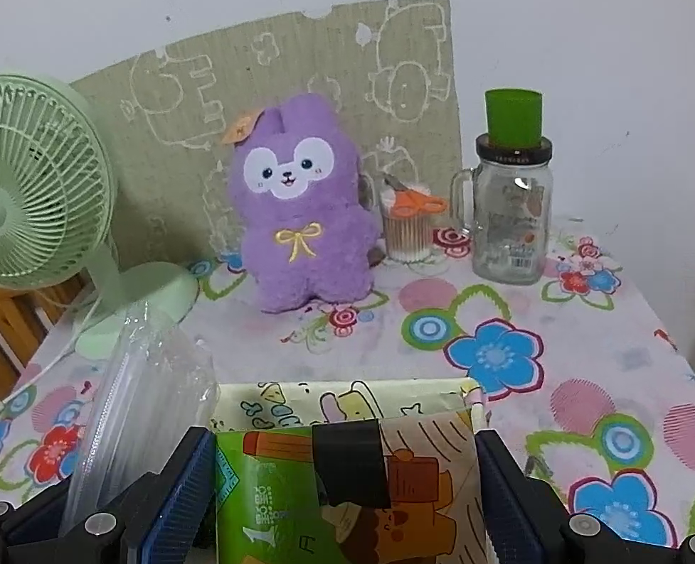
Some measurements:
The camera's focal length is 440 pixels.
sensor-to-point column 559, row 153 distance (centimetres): 48
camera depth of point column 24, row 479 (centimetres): 29
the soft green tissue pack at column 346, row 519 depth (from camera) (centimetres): 9
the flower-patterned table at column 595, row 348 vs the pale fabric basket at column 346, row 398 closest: pale fabric basket
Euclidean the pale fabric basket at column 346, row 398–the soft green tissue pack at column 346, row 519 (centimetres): 12
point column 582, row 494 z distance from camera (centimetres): 23
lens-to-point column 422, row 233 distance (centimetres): 46
